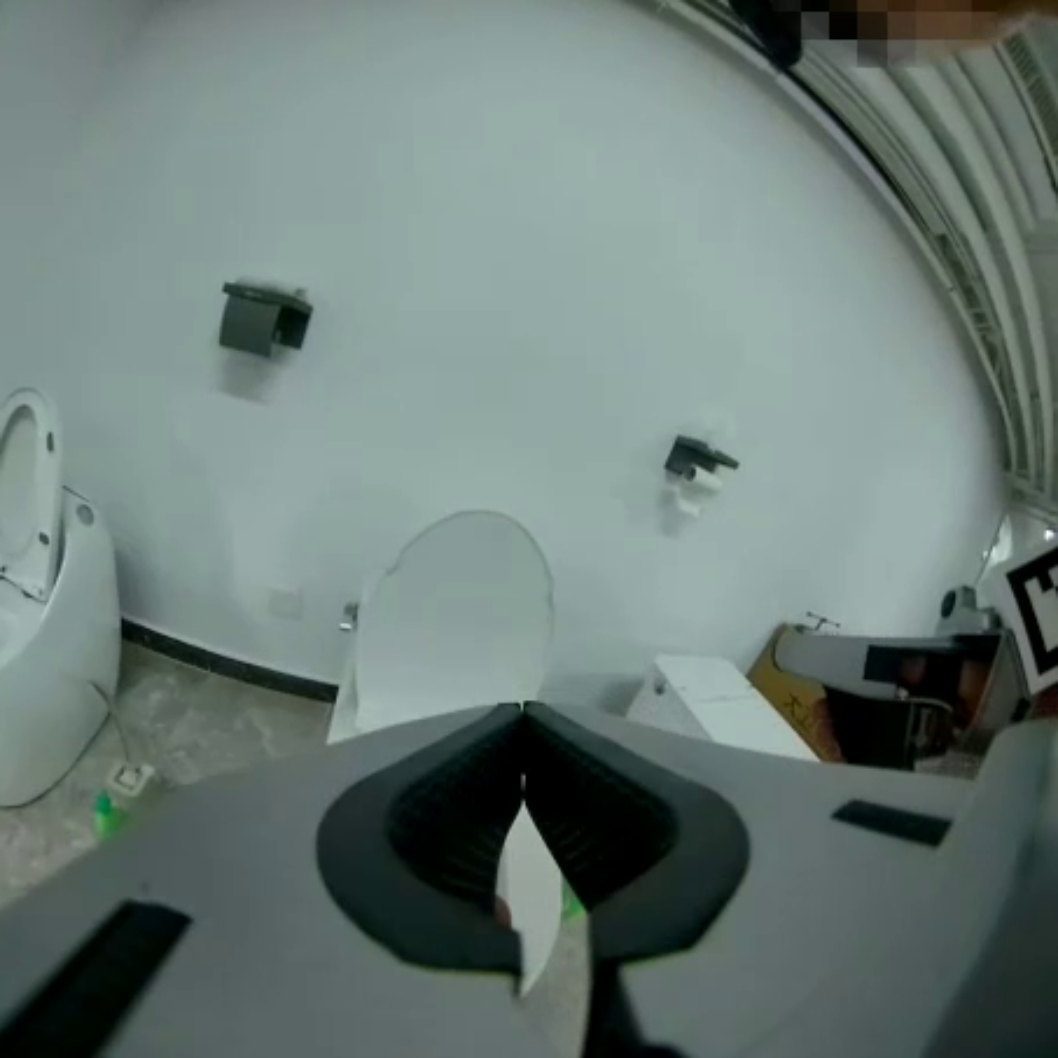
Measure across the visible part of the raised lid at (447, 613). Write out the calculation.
True size ~ 34.0 cm
Endpoints: (358, 630), (551, 595)
Size in the image = sqrt((551 - 358)**2 + (630 - 595)**2) = 196 px
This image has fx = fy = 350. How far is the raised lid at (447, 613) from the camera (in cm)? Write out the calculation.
Distance from the camera = focal length * true size / size in the image = 350 * 34.0 / 196 = 60.7 cm
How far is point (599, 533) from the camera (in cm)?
94.5
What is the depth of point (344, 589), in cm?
87.1
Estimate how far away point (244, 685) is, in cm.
89.8
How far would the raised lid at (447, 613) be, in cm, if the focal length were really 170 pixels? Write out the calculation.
Distance from the camera = focal length * true size / size in the image = 170 * 34.0 / 196 = 29.5 cm
